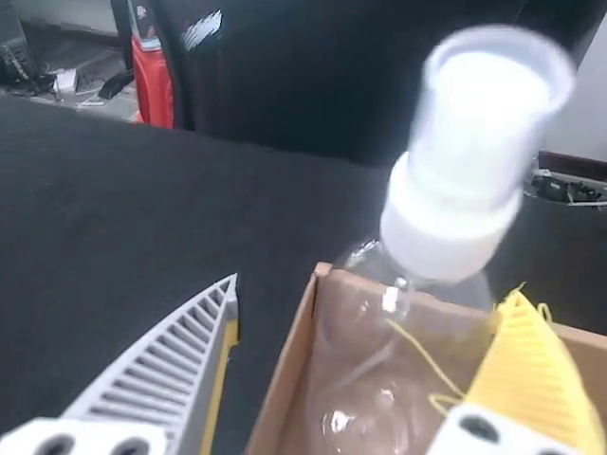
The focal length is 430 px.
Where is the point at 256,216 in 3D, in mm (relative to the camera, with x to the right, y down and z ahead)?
(-23, -3, 271)

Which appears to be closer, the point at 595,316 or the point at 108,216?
the point at 595,316

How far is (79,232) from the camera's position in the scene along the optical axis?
25.6 centimetres

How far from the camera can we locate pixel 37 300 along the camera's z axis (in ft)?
0.729

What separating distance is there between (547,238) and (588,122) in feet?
4.665

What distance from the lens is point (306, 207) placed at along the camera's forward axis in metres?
0.280

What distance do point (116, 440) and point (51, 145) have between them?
31.4 cm

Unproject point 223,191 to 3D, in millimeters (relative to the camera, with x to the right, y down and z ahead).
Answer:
(-46, -20, 289)

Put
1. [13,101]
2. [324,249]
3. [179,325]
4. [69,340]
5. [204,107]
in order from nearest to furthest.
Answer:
[179,325] → [69,340] → [324,249] → [13,101] → [204,107]

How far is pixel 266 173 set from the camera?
306mm

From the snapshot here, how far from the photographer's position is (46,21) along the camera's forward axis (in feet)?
6.291

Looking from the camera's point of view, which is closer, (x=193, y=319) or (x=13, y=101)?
(x=193, y=319)

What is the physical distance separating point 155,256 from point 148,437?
0.603ft

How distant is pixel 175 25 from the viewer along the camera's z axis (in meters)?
0.534

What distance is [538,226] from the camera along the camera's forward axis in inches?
10.21

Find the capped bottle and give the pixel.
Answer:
(380, 398)

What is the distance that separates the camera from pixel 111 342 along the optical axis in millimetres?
206

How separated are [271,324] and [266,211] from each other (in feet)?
0.273
